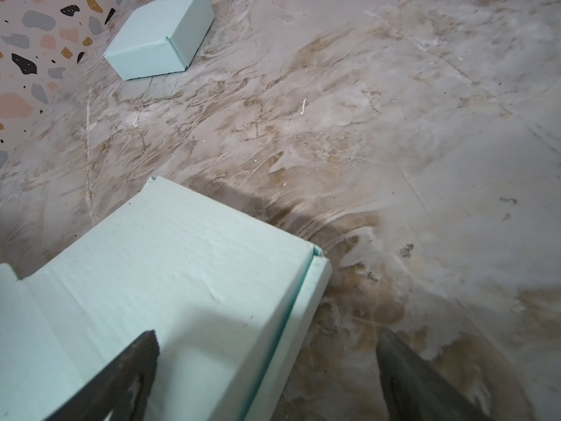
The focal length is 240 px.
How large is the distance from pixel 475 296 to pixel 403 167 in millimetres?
80

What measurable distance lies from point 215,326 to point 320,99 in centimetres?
19.1

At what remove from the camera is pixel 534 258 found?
12.4 cm

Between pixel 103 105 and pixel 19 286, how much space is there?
1.160ft

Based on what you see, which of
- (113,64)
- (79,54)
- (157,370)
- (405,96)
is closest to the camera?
(157,370)

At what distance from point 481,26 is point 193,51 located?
31.9 cm

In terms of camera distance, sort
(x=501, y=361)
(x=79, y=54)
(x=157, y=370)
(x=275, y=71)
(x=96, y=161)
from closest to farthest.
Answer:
(x=157, y=370)
(x=501, y=361)
(x=275, y=71)
(x=96, y=161)
(x=79, y=54)

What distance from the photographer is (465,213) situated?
0.142 meters

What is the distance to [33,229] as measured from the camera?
1.010ft

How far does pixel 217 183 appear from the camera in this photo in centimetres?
21.8

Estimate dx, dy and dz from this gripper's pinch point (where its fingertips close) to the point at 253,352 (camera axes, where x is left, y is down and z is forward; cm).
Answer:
(0.5, 0.4, 0.0)

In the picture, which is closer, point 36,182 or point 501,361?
point 501,361

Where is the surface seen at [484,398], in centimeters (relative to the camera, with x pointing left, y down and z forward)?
(-9.1, 7.8, 11.1)

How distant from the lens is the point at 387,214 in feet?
0.512

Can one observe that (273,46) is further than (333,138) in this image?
Yes

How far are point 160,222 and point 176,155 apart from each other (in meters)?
0.134

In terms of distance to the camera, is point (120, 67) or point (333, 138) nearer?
point (333, 138)

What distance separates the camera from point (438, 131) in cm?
16.6

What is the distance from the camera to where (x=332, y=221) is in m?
0.167

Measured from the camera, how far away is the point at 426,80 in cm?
18.4

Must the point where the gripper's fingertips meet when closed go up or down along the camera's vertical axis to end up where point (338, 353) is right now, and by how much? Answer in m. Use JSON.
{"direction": "down", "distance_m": 0.026}

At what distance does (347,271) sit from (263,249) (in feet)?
0.198

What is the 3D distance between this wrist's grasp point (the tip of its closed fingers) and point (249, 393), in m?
0.022

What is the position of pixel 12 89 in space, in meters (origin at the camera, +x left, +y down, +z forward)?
(0.593, -0.249, 0.484)

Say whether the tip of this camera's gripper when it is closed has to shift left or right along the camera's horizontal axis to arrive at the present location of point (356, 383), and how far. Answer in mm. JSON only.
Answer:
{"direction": "right", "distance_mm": 46}

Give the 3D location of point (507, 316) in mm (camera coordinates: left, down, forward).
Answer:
(-108, 47, 119)

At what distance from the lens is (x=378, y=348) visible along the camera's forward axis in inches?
3.81
